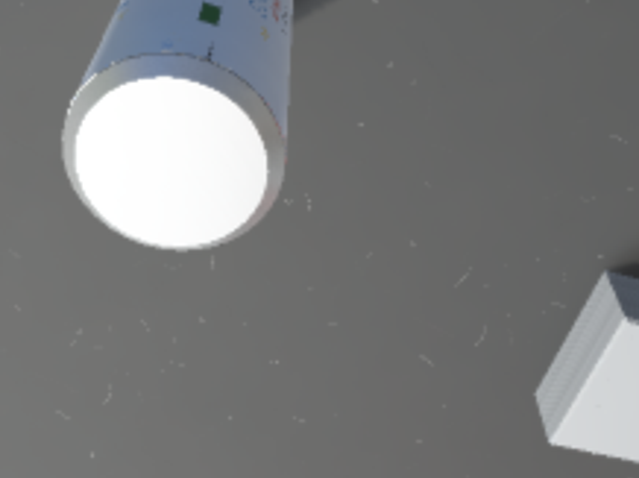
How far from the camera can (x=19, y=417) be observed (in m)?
0.451

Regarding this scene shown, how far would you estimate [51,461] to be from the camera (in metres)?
0.468

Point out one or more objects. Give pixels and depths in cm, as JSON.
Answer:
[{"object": "can", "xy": [189, 86], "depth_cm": 21.3}, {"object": "block", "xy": [637, 368], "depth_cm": 39.0}]

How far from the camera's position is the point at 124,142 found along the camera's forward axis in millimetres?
221

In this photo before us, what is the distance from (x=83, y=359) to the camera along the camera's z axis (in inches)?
16.99

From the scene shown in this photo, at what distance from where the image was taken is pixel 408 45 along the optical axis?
1.147 feet

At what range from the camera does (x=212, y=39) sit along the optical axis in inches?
8.86

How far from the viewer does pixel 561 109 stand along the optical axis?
1.195 feet
